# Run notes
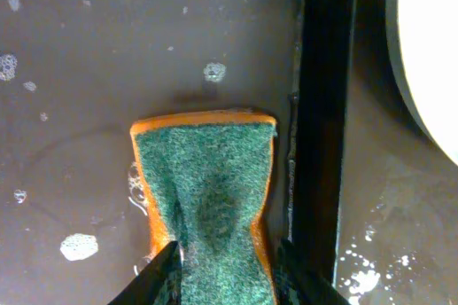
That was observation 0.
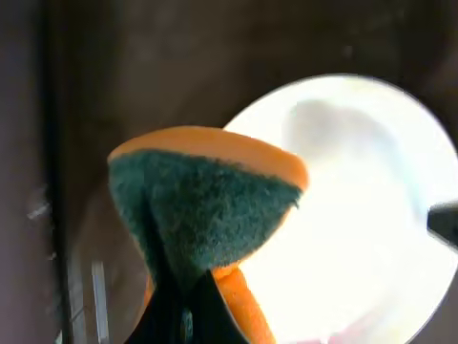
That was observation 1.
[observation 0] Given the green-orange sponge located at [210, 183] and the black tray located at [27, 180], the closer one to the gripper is the green-orange sponge.
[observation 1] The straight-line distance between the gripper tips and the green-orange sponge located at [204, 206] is 1.0 inches.
